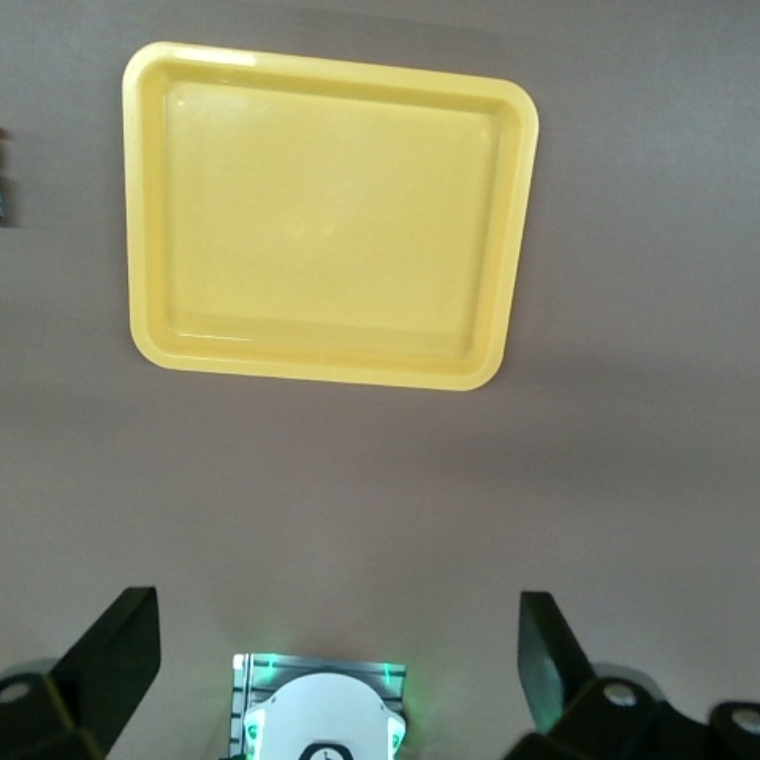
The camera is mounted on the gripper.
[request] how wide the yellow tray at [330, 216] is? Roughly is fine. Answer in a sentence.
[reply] My estimate is 33 centimetres.
